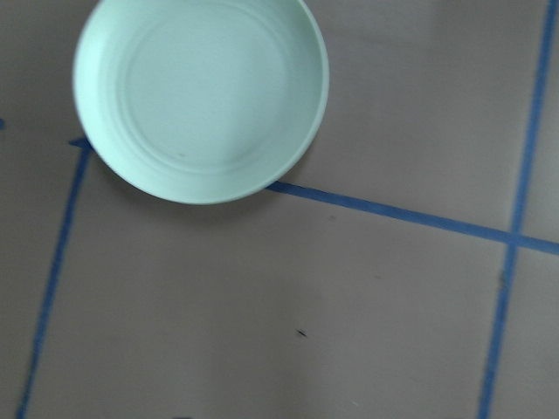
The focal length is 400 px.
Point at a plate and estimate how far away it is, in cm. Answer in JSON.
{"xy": [201, 95], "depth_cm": 38.4}
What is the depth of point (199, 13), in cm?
39.0
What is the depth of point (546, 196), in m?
0.369
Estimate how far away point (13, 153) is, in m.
0.401
